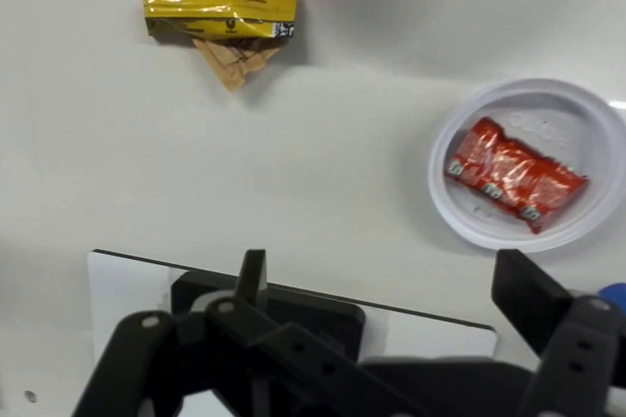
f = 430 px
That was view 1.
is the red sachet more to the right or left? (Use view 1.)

right

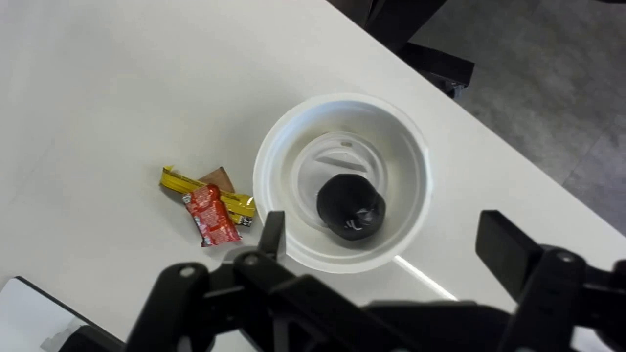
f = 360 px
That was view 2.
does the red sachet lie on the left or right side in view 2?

left

